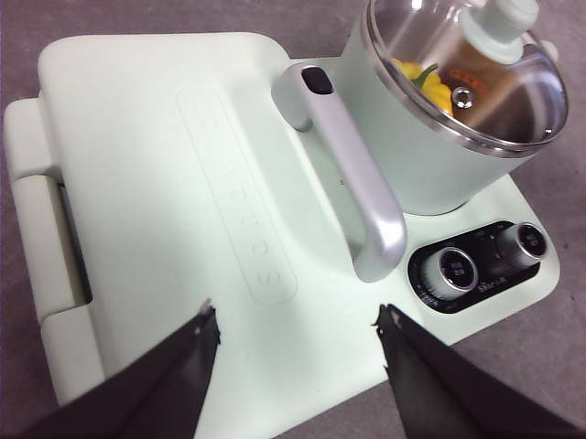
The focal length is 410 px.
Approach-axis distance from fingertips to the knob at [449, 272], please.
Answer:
That'd be 5.7 in.
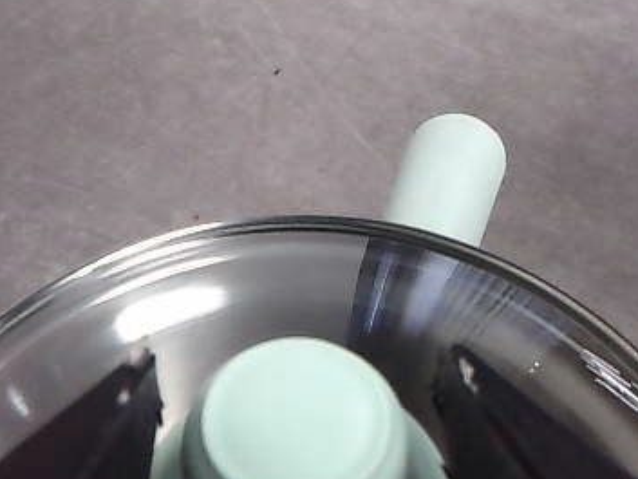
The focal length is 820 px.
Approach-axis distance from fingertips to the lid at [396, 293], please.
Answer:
That'd be 2.4 in.
